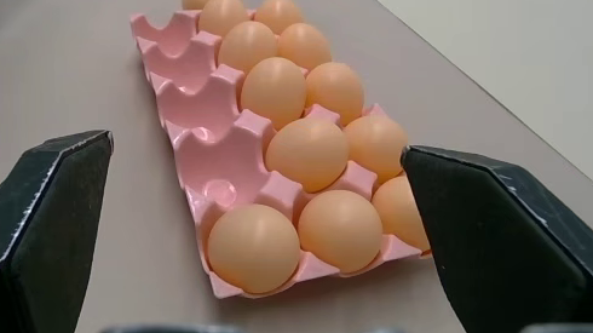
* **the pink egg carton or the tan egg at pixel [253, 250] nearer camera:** the tan egg
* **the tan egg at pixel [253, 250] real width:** 3.9 cm
